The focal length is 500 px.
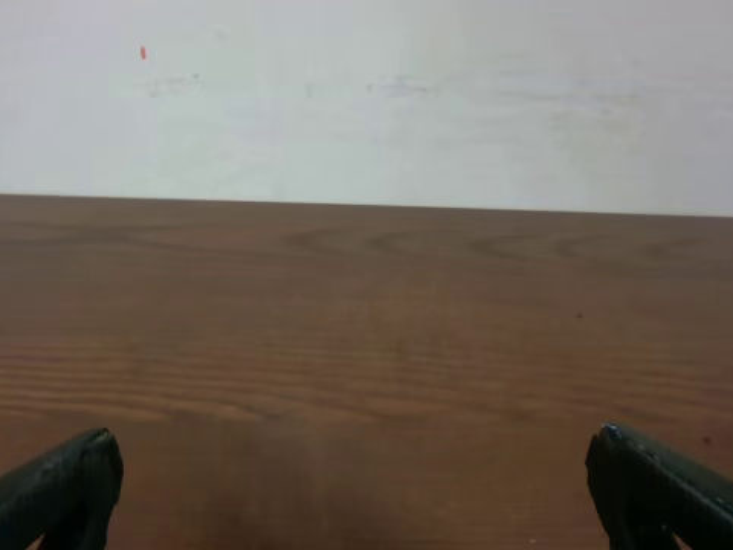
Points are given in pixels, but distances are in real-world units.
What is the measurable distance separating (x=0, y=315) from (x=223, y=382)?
0.20m

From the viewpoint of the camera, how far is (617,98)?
1.835 ft

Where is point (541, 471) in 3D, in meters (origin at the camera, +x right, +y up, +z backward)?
(0.103, -0.116, -0.294)

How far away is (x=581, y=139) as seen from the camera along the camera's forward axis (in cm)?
58.1

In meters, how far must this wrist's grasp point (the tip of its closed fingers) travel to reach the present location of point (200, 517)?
0.20

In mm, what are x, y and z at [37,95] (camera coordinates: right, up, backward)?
(-353, 193, -520)

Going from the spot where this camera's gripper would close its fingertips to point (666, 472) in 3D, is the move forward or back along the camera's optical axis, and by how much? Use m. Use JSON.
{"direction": "back", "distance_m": 0.021}

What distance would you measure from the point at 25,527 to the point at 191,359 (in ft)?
0.98

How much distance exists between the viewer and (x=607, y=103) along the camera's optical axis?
56.2cm

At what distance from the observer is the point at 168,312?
400mm

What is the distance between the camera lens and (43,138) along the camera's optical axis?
1.780ft

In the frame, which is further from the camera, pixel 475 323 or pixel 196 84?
pixel 196 84

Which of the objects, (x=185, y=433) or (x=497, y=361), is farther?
(x=497, y=361)

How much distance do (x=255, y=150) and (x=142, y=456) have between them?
0.37 m

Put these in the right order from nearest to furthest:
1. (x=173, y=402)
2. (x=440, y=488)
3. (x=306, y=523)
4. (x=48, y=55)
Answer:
(x=306, y=523), (x=440, y=488), (x=173, y=402), (x=48, y=55)

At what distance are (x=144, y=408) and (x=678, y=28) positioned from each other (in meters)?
0.62

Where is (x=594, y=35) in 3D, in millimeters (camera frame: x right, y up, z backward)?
(241, 253, -526)

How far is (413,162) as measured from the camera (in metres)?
0.58

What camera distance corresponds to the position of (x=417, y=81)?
1.764 feet

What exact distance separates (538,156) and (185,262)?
16.27 inches

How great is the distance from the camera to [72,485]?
0.08 m

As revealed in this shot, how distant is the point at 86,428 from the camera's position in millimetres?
296

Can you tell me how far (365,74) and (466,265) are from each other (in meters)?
0.23

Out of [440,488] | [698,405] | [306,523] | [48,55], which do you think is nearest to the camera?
[306,523]

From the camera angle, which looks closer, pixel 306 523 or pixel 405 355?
pixel 306 523

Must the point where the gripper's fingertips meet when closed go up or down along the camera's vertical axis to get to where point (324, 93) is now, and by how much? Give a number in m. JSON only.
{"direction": "up", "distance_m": 0.231}

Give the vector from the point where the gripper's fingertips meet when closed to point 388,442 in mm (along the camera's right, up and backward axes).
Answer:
(16, -69, -210)
